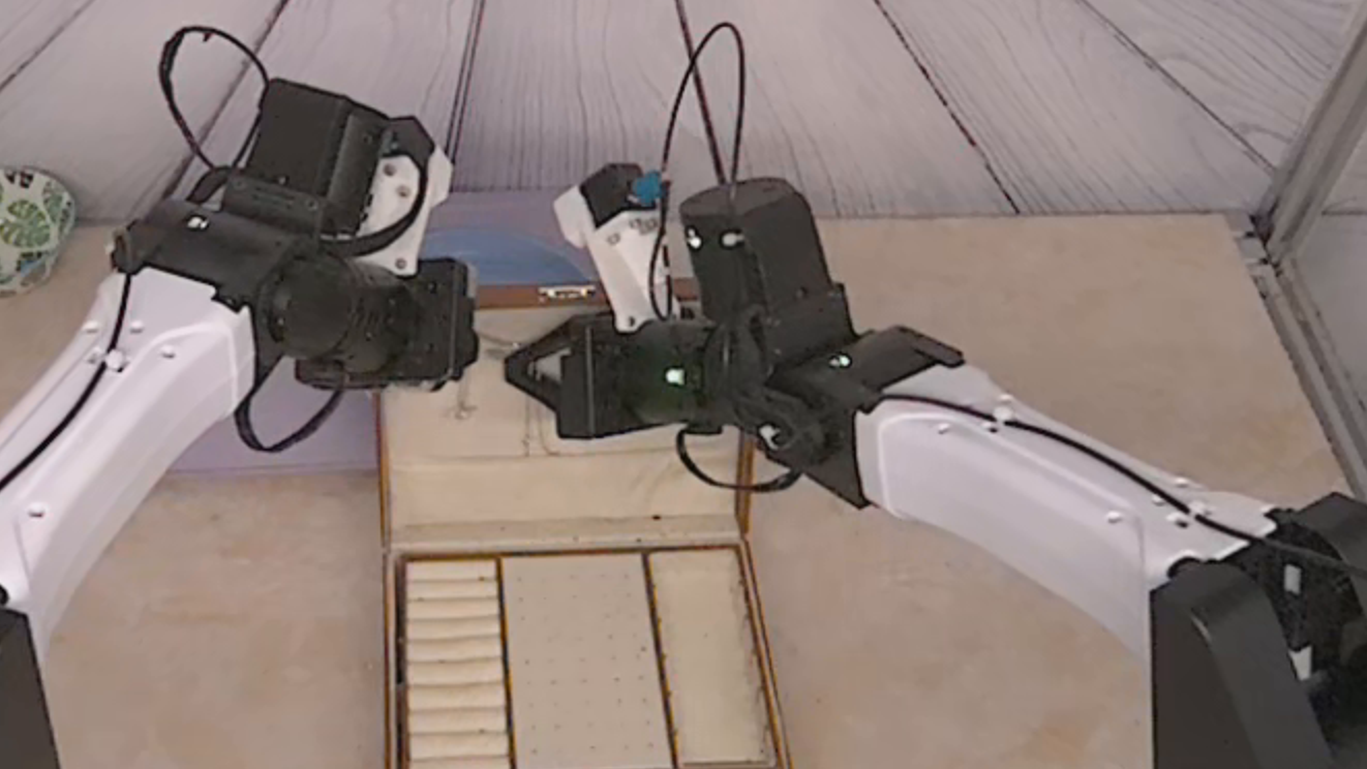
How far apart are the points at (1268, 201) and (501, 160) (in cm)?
61.4
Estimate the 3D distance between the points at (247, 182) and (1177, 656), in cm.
43.2
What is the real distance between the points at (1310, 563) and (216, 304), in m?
0.423
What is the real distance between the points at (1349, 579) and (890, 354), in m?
0.233
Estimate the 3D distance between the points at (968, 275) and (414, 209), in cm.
59.8
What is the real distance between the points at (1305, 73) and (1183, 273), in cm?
17.0
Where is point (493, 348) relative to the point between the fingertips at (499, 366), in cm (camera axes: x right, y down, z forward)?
-0.4, -1.1, 0.0
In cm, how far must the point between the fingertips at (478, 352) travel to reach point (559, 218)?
9.5
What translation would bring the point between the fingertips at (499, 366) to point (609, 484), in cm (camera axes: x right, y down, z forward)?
7.0, 7.4, 5.1
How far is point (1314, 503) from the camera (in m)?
0.557
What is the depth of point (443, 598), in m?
0.953
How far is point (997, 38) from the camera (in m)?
1.139
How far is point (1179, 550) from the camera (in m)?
0.552
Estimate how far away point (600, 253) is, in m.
0.859
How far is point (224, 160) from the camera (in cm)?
122.4
